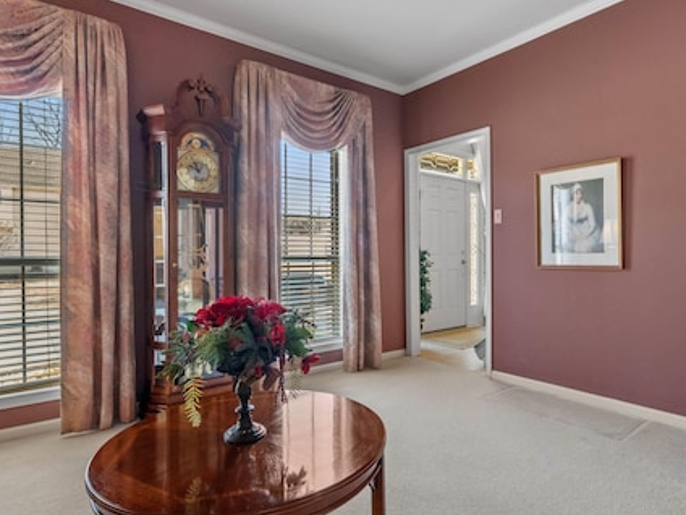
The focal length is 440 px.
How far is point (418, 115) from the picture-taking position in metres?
4.47

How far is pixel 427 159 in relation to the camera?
19.4 feet

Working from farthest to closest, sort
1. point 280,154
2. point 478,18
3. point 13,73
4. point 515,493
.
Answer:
point 280,154, point 478,18, point 13,73, point 515,493

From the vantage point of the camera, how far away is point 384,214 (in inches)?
175

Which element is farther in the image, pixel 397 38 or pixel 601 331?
pixel 397 38

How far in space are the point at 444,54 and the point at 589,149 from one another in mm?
1564

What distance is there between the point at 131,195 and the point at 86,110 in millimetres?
553

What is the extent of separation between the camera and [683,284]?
2571mm

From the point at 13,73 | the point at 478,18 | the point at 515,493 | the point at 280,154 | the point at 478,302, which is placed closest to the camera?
the point at 515,493

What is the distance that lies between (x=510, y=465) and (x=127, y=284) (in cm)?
252

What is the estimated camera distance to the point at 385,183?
4.48 meters

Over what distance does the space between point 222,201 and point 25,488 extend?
1896 millimetres

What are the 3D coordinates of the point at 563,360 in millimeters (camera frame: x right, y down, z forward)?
(1698, 786, 3218)

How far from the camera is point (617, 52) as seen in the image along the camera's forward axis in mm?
2889

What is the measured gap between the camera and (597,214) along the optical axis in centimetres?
300

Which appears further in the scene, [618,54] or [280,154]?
[280,154]

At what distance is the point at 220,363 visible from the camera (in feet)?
4.71

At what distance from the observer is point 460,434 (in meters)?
2.60

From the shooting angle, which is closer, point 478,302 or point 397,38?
point 397,38

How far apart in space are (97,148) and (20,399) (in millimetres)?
1592

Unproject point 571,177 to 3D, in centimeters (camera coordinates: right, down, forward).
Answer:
(170, -59, 313)

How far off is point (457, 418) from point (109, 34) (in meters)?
3.33

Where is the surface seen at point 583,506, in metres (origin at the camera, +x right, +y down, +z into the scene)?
(1.05, 1.08, 1.80)
